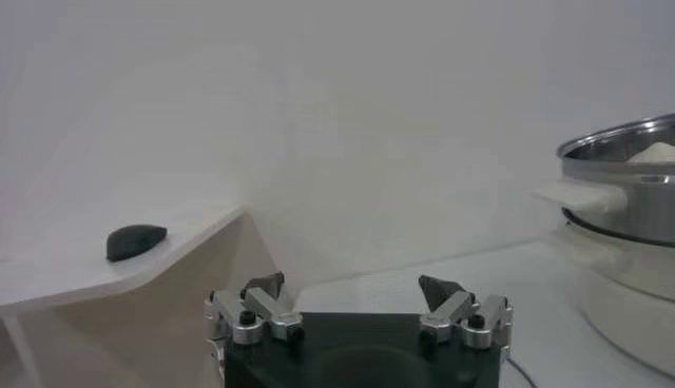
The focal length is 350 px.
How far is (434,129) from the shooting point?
0.649 m

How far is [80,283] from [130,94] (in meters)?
0.393

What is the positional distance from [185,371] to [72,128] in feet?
2.041

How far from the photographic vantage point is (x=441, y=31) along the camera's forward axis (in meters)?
0.606

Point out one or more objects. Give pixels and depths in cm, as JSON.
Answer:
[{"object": "steamer", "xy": [622, 185], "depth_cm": 31.8}]

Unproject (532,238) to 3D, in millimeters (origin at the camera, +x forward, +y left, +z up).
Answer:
(682, -381, -85)

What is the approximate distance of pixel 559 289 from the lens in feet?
1.686

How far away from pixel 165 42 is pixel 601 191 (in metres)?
0.723

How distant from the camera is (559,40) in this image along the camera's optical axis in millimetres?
591

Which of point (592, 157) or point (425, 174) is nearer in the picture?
point (592, 157)

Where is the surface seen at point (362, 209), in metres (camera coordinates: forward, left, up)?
(0.701, -0.046, -0.028)

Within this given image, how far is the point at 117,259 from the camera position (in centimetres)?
52.8

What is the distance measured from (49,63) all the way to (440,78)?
0.755 m

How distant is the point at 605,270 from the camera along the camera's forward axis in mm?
355

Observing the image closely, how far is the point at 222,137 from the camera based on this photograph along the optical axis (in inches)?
27.17

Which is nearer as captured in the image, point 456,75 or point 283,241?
point 456,75

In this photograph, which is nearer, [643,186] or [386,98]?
[643,186]

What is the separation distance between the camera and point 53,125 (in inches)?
27.85
